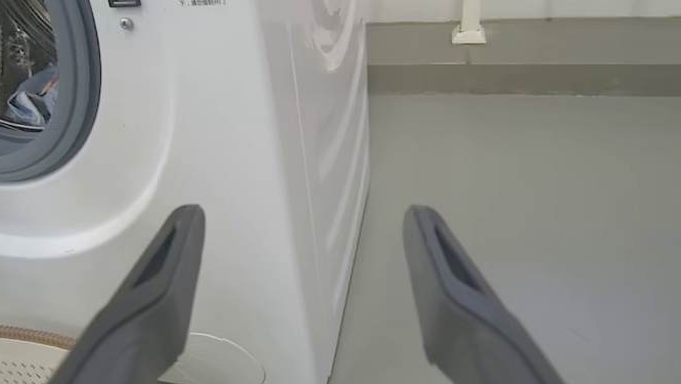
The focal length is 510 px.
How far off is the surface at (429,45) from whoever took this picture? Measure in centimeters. 108.1
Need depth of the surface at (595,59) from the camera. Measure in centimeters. 98.9
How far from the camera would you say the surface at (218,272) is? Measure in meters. 0.418
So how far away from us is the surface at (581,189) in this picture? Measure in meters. 0.799
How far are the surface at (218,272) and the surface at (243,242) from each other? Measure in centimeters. 4.9
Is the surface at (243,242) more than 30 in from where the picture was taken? no
